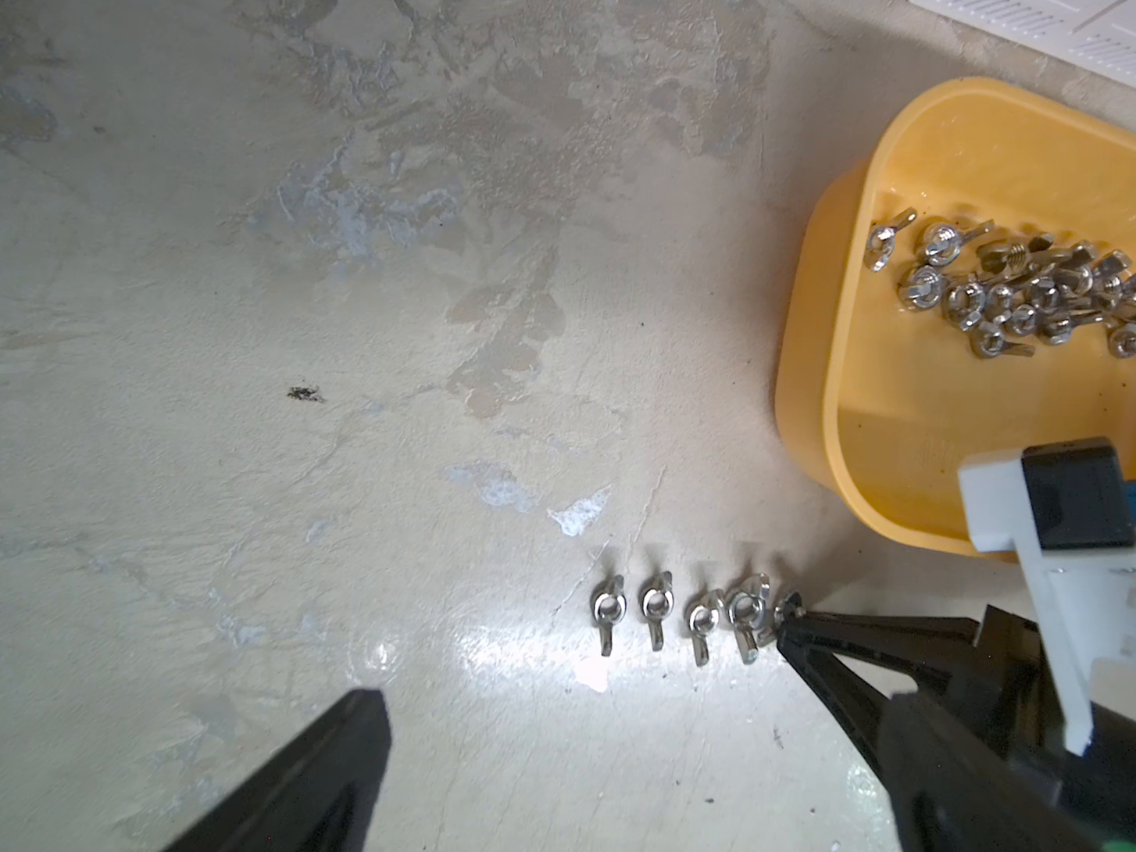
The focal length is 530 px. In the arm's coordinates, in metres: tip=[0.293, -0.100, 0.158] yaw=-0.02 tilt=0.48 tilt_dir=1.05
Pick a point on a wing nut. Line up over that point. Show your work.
Wing nut: pixel (788, 602)
Spot straight below the gripper: (562, 523)
Error right in the picture ≈ 0.111 m
Error up in the picture ≈ -0.042 m
Picture right, in the arm's axes = (cos(yaw), sin(yaw)) = (cos(-0.02), sin(-0.02)) = (1.000, -0.020)
Picture up, in the arm's axes = (-sin(yaw), cos(yaw)) = (0.020, 1.000)
Move = error right · picture right + error up · picture up = 0.111 · (1.000, -0.020) + (-0.042) · (0.020, 1.000) = (0.110, -0.044) m
Goal = tip + move = (0.293, -0.100) + (0.110, -0.044) = (0.403, -0.144) m
Length of the move = √(0.110² + (-0.044)²) = 0.118 m
Lined up to begin with (within 0.02 m)? 0.118 ≥ 0.02, so no
